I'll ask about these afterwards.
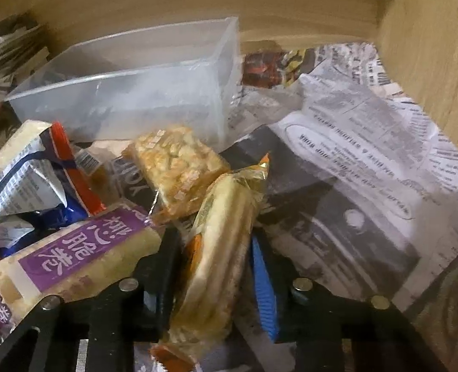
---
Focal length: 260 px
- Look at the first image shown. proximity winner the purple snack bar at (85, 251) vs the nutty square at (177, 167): the purple snack bar
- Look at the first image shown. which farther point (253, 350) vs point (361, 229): point (361, 229)
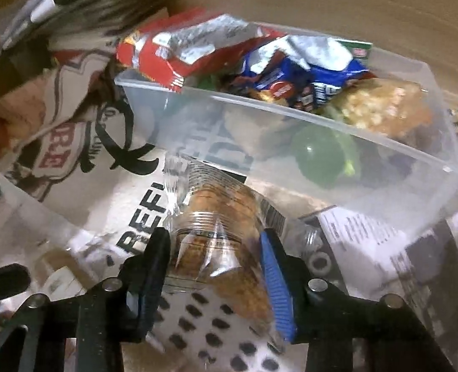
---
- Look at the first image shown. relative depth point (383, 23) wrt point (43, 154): 12 centimeters
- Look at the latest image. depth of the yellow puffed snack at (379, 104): 13 centimeters
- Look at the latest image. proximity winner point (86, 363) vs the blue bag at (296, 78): point (86, 363)
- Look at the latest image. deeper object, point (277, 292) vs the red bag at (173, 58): the red bag at (173, 58)
